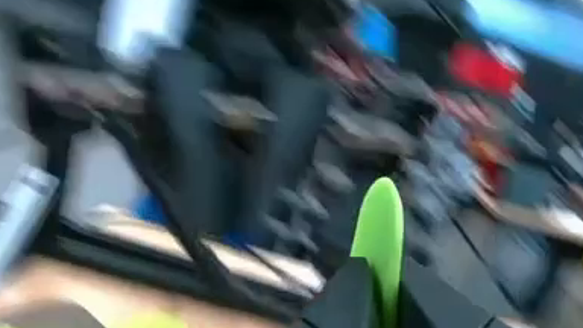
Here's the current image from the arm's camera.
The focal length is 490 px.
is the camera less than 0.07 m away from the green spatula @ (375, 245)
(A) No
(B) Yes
(A) No

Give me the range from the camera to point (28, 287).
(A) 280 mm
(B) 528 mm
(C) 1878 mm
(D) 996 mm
(B) 528 mm

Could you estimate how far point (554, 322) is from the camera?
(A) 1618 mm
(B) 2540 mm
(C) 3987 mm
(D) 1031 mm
(B) 2540 mm

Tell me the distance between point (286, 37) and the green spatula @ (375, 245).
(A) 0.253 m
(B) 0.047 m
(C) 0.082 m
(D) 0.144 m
(D) 0.144 m

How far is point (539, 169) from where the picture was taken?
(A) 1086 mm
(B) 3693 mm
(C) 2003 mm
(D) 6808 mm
(C) 2003 mm

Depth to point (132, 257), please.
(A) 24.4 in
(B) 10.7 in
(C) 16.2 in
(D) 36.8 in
(A) 24.4 in

